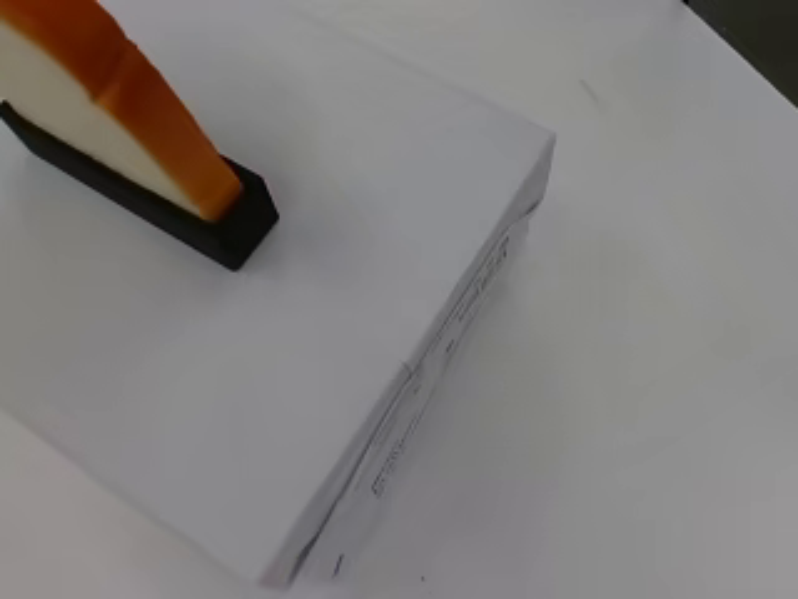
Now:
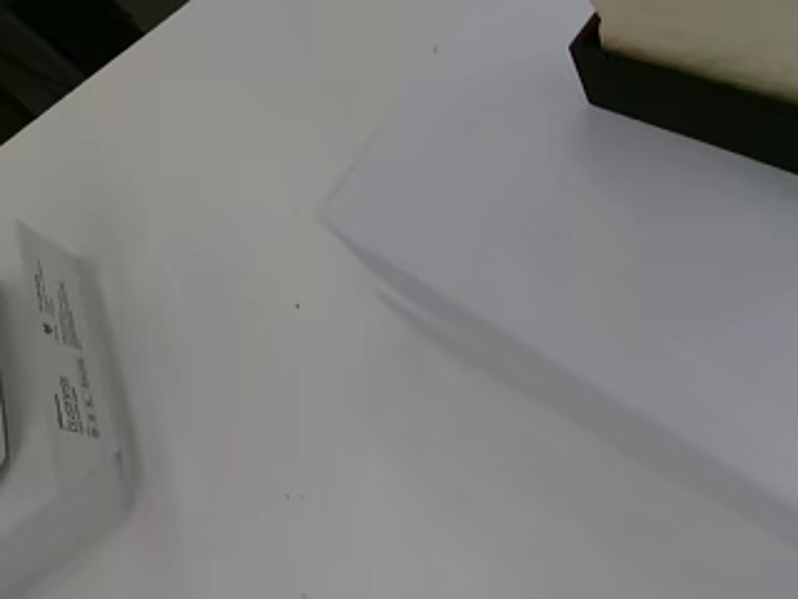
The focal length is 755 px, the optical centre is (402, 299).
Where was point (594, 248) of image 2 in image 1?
[10, 276]
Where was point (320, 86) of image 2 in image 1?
out of view
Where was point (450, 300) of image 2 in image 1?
out of view
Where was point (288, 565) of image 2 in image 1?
out of view
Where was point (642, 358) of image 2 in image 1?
[30, 370]
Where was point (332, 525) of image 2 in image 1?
out of view
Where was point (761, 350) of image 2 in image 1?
[114, 365]
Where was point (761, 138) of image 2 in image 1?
[132, 201]
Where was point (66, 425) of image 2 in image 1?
out of view
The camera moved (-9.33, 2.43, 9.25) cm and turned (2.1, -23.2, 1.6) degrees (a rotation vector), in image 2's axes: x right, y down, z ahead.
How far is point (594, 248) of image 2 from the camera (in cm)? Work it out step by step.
Match in image 1: (10, 276)
Lens distortion: small
Without the rotation = (10, 276) rotated by (-2.1, 23.2, -1.6) degrees = (346, 311)
Disparity in x = 346 - 594 = -248 px
Pixels from centre = 346 - 402 = -56 px
Depth = (focal length * move right - pixels from centre * move ahead) / disparity = (755 * (-9.33) - (-56) * 9.25) / (-248) = (-7044.15 - (-518)) / (-248) = -6526.15 / (-248) = 26.3 cm
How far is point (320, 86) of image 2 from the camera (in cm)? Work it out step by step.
Match in image 1: out of view, so can't triangulate
Estimated depth: about 53.3 cm
